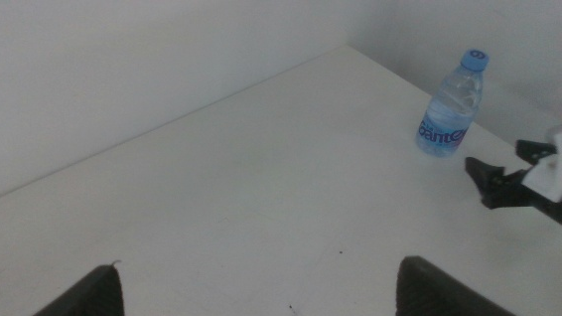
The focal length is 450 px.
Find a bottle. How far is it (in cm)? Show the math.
Location: (450, 103)
Edges: (427, 153), (485, 53)
Span in pixels = sqrt((485 - 427)^2 + (153 - 53)^2) = 116 px
Physical span: about 16.1 cm
Depth = focal length * physical span / span in pixels = 450 * 16.1 / 116 = 62.5 cm
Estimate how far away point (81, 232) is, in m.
0.598
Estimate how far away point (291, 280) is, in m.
0.552
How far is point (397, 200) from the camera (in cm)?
63.9
